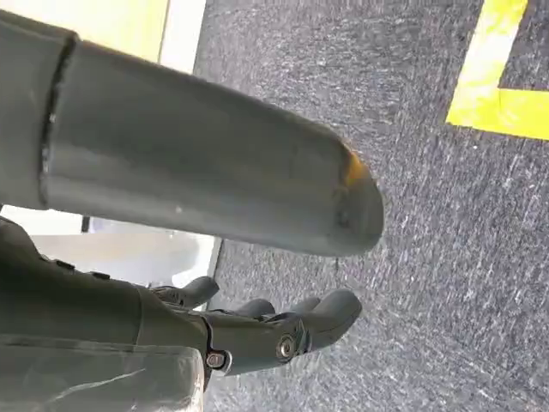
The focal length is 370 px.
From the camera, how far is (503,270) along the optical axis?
55.9 cm

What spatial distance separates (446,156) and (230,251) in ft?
2.338

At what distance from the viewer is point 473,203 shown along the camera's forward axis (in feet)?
1.956

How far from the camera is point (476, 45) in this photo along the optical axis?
60.3 centimetres

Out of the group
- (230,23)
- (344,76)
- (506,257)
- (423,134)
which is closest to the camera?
(506,257)

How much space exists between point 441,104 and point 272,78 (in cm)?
50.6

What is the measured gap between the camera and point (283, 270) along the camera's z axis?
953 mm

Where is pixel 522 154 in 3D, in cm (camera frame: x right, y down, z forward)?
(35.5, -7.3, 54.7)

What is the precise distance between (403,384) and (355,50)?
26.27 inches

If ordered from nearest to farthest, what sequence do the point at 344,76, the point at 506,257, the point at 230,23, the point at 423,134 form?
the point at 506,257
the point at 423,134
the point at 344,76
the point at 230,23

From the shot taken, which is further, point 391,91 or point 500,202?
point 391,91

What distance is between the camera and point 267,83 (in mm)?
1034

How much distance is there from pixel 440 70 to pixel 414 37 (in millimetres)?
92

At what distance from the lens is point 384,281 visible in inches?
28.28

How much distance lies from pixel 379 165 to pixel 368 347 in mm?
360

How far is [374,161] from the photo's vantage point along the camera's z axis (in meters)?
0.747

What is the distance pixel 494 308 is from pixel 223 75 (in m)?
1.018

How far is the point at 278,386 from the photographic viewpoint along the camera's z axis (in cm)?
94.7

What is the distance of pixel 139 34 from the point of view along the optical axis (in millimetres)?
1495

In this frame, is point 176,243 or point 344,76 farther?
point 176,243

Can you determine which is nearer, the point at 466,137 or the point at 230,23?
the point at 466,137

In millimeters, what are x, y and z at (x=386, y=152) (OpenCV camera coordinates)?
(214, -103, 725)

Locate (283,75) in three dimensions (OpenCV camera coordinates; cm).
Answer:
(2.2, -34.3, 98.2)
